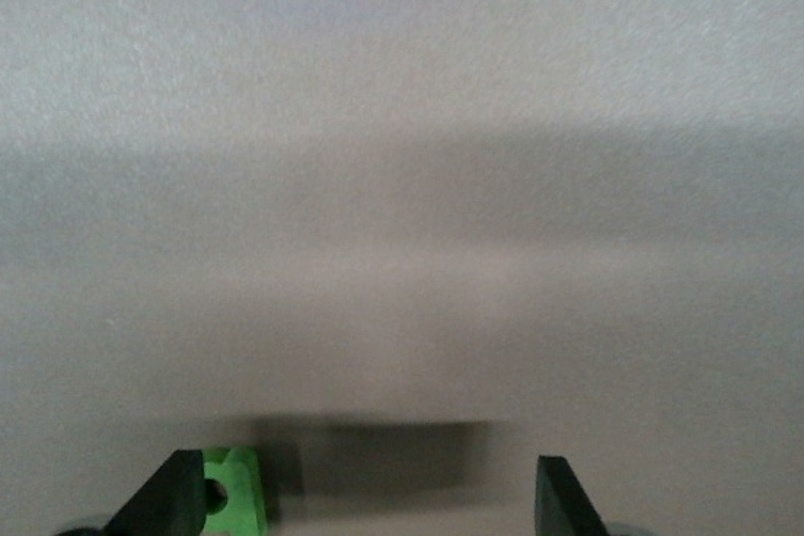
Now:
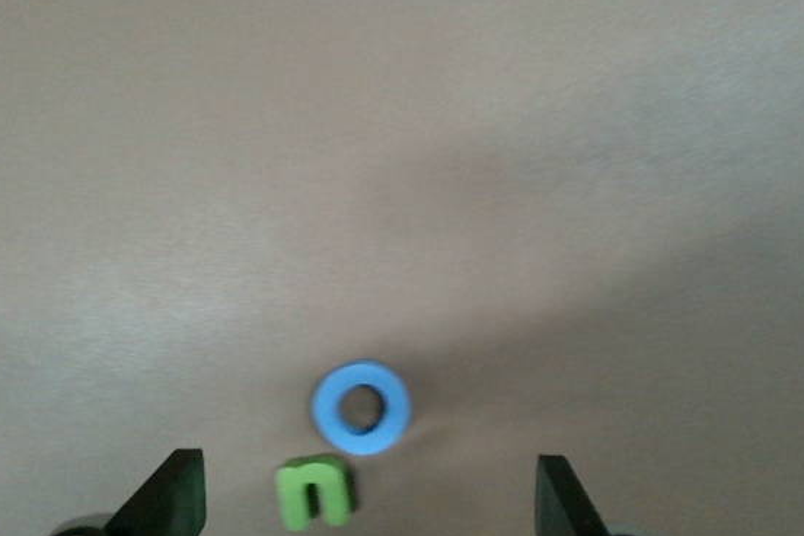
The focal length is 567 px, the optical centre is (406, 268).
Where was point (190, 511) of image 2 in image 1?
on the gripper
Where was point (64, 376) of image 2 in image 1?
out of view
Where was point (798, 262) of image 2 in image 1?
out of view
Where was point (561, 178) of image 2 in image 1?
out of view
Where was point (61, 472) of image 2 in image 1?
out of view
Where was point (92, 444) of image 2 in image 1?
out of view
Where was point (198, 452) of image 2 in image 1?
on the gripper
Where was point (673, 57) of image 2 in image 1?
out of view
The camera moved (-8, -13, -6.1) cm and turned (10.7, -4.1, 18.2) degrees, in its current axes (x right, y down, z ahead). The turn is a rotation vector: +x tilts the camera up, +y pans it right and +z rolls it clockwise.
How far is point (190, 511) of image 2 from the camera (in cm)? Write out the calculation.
In image 1: it moves with the camera, so can't triangulate
Estimated depth: about 14.1 cm
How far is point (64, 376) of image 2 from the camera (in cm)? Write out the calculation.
In image 1: out of view, so can't triangulate
Estimated depth: about 20.7 cm
